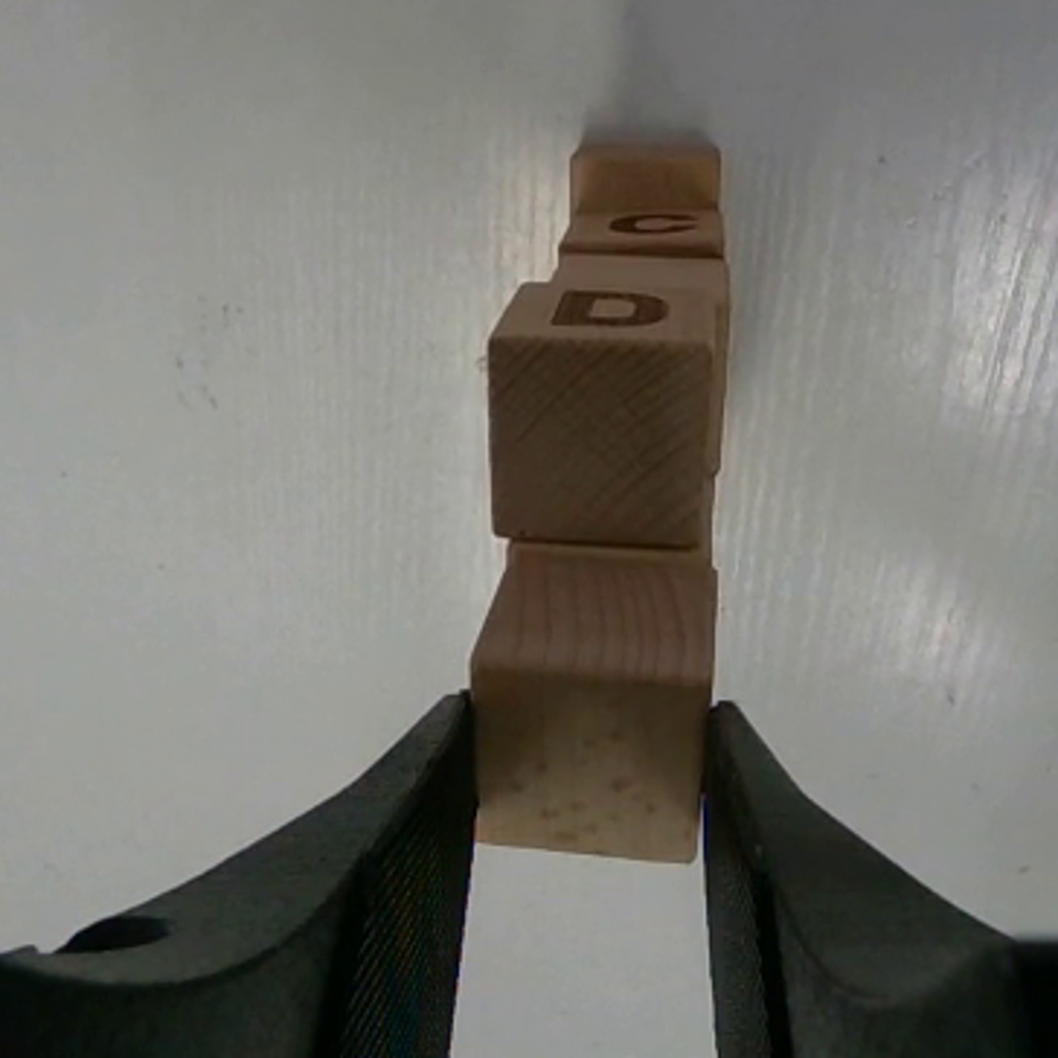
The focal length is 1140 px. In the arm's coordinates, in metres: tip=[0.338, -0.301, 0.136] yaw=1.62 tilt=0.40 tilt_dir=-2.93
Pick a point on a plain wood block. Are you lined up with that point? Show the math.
Plain wood block: pixel (603, 370)
Spot straight below the gripper: (590, 715)
Error right in the image: about 0.000 m
Error up in the image: about 0.039 m
Image right, in the arm's axes = (cos(yaw), sin(yaw)) = (cos(1.62), sin(1.62)) = (-0.049, 0.999)
Image up, in the arm's axes = (-sin(yaw), cos(yaw)) = (-0.999, -0.049)
Move = error right * image right + error up * image up = 0.000 * (-0.049, 0.999) + 0.039 * (-0.999, -0.049) = (-0.039, -0.002) m
New position = tip + move = (0.338, -0.301) + (-0.039, -0.002) = (0.299, -0.303) m
Length of the move = sqrt((-0.039)^2 + (-0.002)^2) = 0.039 m
Lined up (within 0.02 m)? 0.039 >= 0.02, so no
